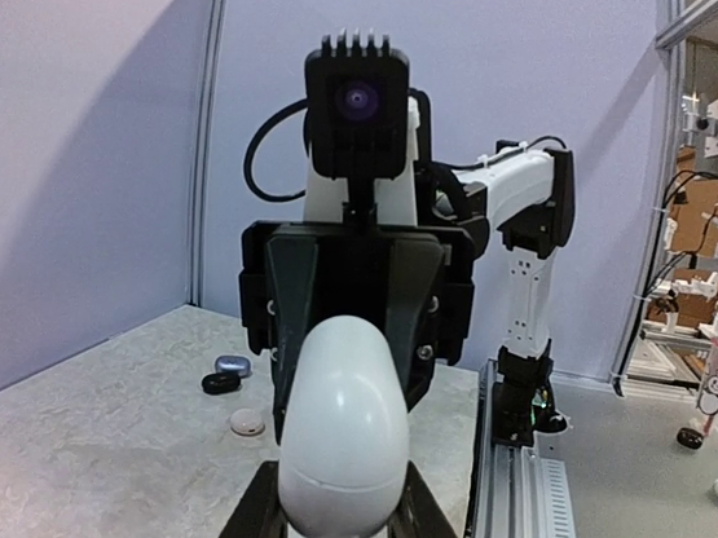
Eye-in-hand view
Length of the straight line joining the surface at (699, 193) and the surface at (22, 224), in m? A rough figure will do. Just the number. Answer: 3.72
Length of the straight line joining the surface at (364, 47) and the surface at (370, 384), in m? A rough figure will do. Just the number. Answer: 0.11
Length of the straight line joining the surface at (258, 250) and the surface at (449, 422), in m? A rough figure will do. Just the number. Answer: 0.58
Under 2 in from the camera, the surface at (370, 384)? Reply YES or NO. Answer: NO.
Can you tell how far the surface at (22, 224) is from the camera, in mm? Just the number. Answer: 562
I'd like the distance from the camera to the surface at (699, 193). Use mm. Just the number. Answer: 2592
